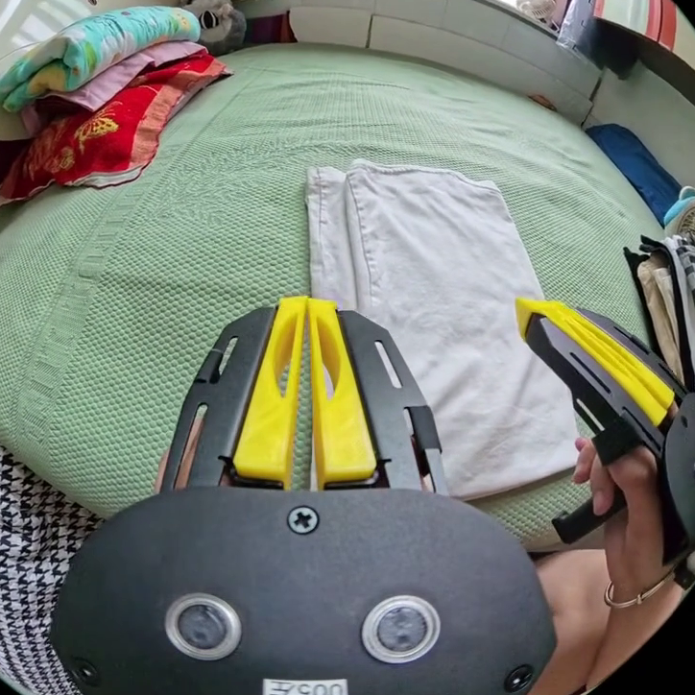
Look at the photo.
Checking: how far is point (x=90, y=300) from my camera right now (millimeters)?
201 mm, roughly.
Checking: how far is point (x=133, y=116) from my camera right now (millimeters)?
257 mm, roughly.
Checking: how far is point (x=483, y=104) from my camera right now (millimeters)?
560 mm, roughly.
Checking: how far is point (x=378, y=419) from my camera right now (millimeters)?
78 mm, roughly.
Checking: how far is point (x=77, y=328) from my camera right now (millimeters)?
190 mm, roughly.
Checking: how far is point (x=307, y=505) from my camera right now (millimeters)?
53 mm, roughly.
